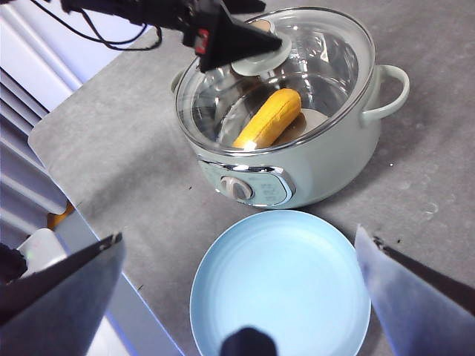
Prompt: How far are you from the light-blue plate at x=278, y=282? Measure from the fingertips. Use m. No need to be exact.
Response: Looks like 0.28 metres.

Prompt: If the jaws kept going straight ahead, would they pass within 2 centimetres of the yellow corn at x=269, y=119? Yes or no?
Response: No.

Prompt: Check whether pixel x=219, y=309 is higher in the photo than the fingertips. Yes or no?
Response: No.

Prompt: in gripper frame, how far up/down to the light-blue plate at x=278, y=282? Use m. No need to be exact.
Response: Move the gripper 0.18 metres down.

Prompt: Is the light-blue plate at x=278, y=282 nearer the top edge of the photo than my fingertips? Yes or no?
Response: No.

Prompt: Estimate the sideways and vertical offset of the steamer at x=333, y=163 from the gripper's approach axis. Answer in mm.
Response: The gripper should go 99 millimetres to the right and 46 millimetres down.

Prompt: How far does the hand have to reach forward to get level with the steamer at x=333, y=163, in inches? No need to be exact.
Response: I'd say 9 inches.

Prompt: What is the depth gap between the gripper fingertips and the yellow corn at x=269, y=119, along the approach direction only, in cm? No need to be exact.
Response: Around 31 centimetres forward.

